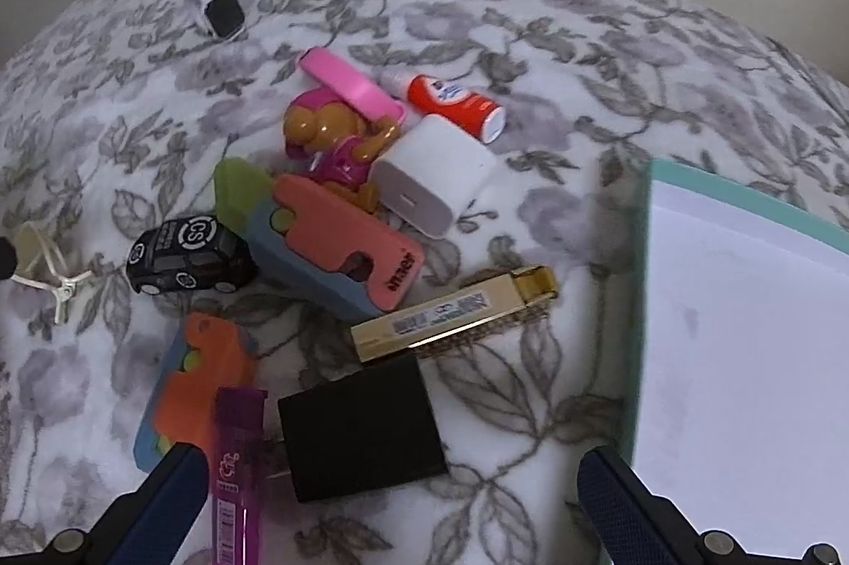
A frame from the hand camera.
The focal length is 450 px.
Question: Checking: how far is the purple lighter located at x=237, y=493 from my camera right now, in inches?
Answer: 5.6 in

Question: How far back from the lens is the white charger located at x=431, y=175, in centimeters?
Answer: 17.6 cm

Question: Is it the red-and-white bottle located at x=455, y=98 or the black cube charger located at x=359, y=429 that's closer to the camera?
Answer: the black cube charger

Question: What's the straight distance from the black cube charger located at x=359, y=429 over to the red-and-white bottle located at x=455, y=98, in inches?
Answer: 6.7 in

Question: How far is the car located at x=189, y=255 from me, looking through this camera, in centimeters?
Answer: 18.1 cm

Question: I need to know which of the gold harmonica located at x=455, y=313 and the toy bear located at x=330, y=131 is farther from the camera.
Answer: the toy bear

